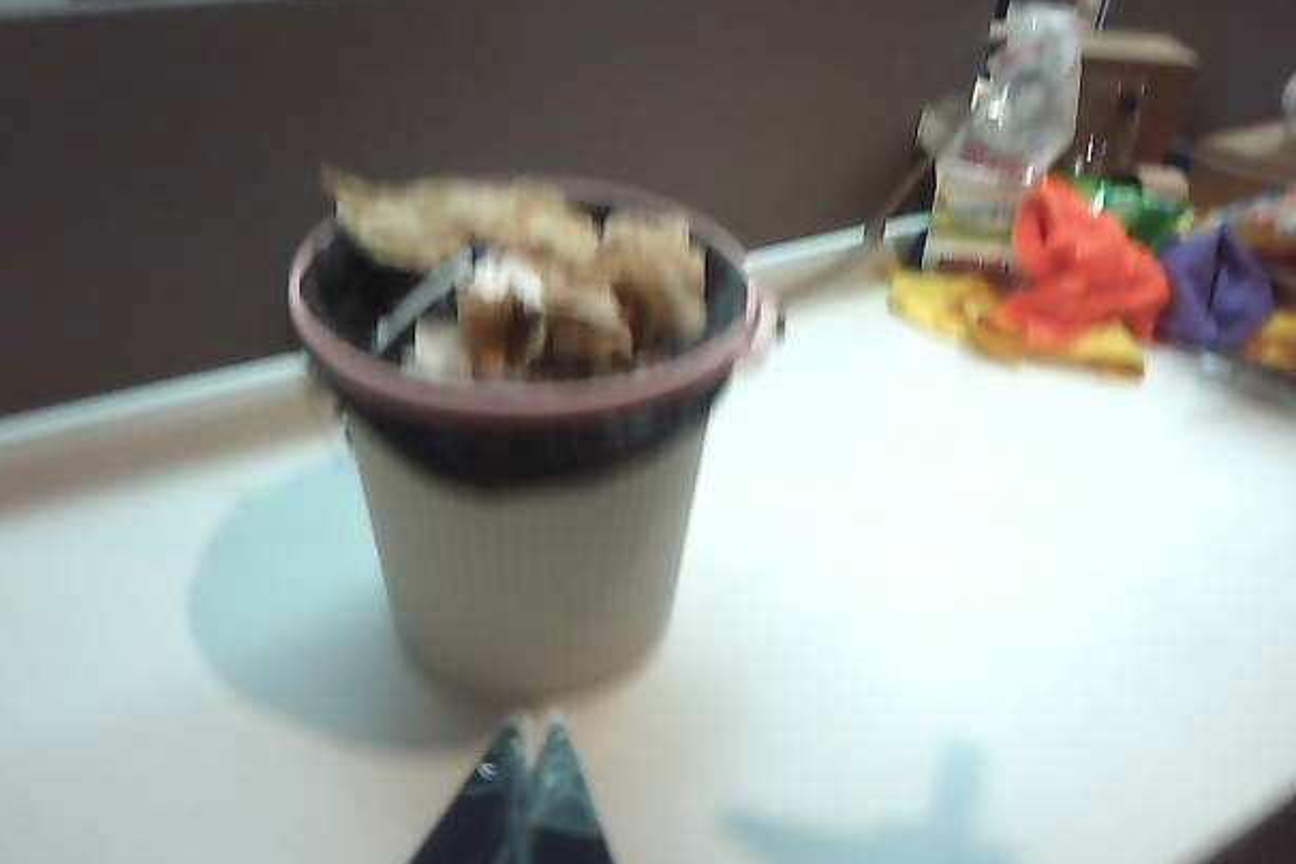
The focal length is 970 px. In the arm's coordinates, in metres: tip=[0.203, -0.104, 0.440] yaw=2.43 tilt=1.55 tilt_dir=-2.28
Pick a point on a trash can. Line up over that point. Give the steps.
Trash can: at (527, 480)
Spot straight below the gripper: below the image
Gap right in the image ≈ -0.035 m
Gap up in the image ≈ 0.308 m
Image right, in the arm's axes = (cos(yaw), sin(yaw)) = (cos(2.43), sin(2.43)) = (-0.757, 0.653)
Image up, in the arm's axes = (-sin(yaw), cos(yaw)) = (-0.653, -0.757)
Move = gap right × image right + gap up × image up = -0.035 × (-0.757, 0.653) + 0.308 × (-0.653, -0.757) = (-0.175, -0.256) m
Target = tip + move = (0.203, -0.104) + (-0.175, -0.256) = (0.028, -0.360) m
Length of the move = √((-0.175)² + (-0.256)²) = 0.310 m
Lined up to begin with (within 0.02 m)? 0.310 ≥ 0.02, so no
